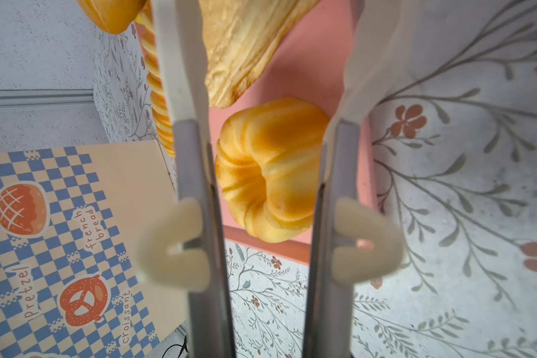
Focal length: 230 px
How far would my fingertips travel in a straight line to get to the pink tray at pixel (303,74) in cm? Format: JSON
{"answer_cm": 13.2}
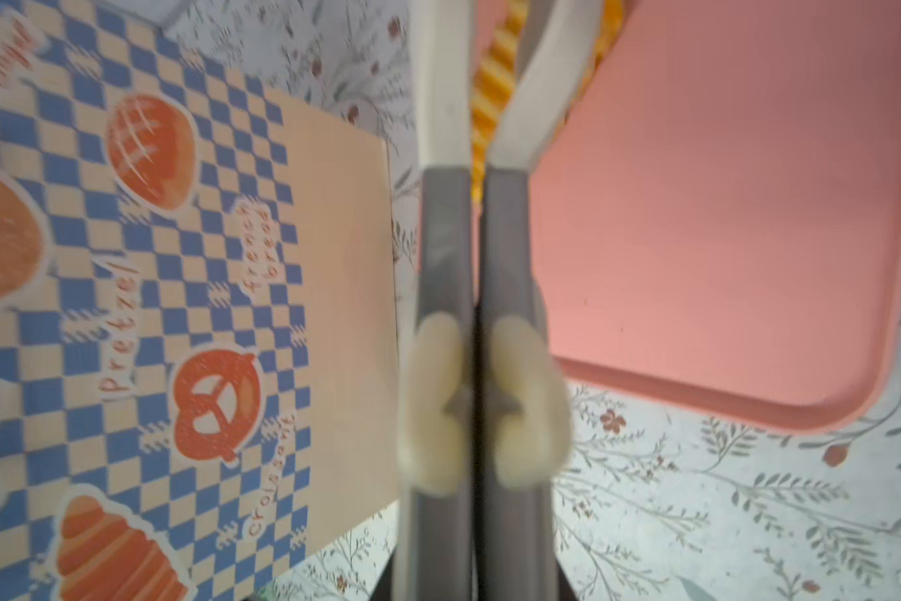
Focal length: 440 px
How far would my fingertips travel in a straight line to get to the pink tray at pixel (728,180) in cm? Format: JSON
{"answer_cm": 20.6}
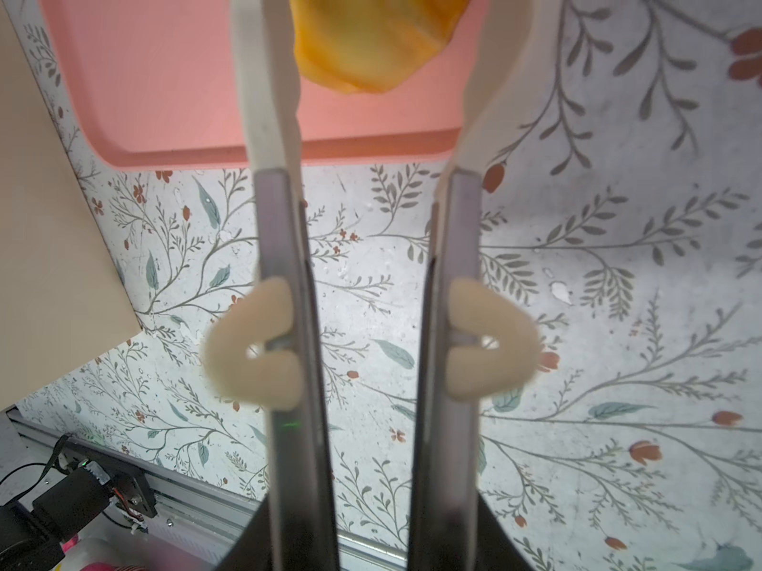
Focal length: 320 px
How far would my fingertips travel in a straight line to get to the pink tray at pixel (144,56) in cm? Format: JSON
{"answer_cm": 22.4}
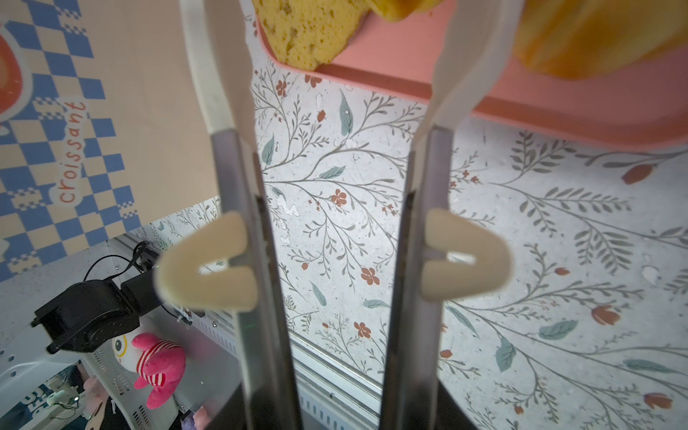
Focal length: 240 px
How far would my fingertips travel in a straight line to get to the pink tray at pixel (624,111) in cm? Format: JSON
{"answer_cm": 16.7}
